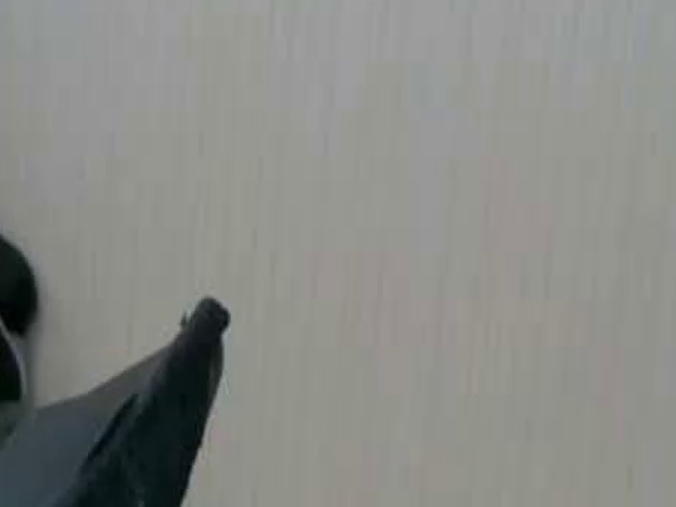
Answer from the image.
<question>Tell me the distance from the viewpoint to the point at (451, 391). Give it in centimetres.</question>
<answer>It's about 100.2cm away.</answer>
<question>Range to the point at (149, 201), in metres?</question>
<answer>Approximately 1.151m.</answer>
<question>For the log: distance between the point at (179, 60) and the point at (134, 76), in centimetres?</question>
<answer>7.3cm</answer>
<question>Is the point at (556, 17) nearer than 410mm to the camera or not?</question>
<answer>nope</answer>
